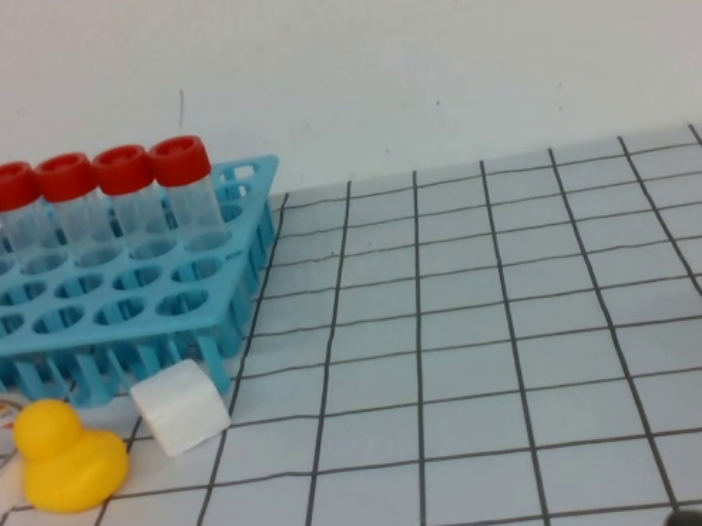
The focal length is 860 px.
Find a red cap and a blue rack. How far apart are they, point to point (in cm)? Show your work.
Red cap: at (178, 158), depth ≈ 37.1 cm
Blue rack: at (71, 331), depth ≈ 35.5 cm
Gap in the image plane ≈ 8.4 cm
Depth gap = 37.1 - 35.5 = 1.6 cm
Distance = √(gap in the image plane² + depth gap²) = √(8.4² + 1.6²) = 8.6 cm
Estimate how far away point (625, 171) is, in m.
0.480
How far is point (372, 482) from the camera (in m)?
0.317
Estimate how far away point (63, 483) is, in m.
0.320
